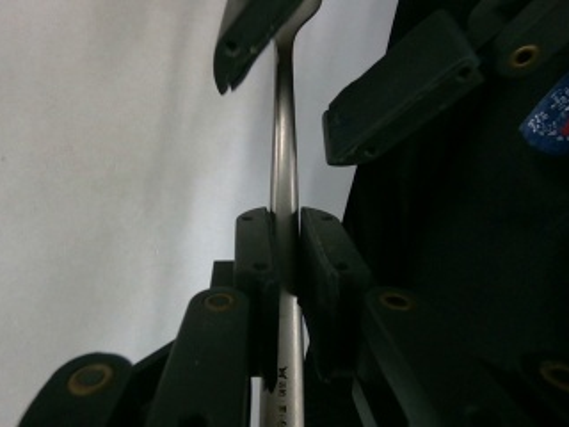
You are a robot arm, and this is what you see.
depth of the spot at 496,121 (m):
0.227
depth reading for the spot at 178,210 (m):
0.160
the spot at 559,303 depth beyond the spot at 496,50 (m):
0.128
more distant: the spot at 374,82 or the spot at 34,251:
spot at 34,251
